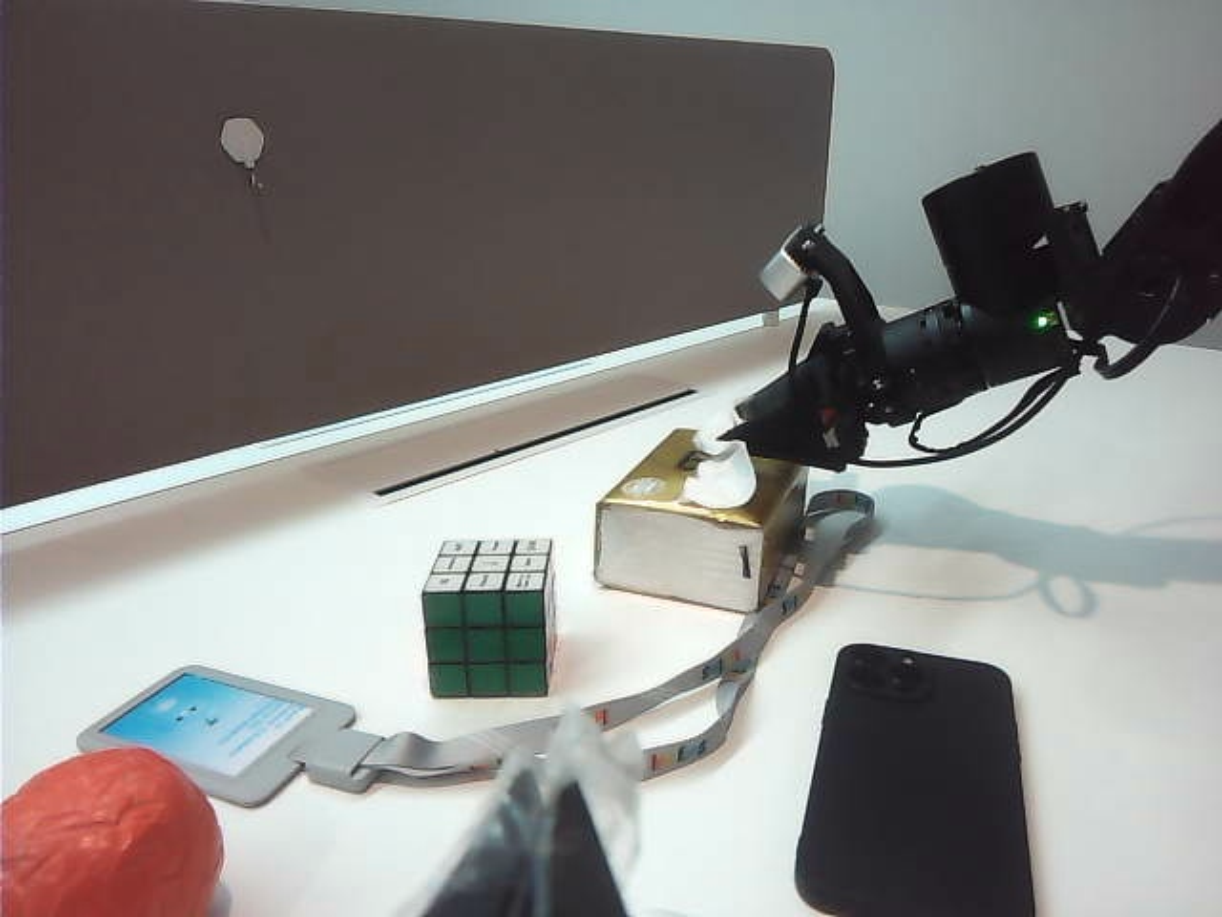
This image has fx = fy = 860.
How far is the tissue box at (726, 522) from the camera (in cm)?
53.5
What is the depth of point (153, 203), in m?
0.60
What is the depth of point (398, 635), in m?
0.47
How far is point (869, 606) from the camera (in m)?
0.49
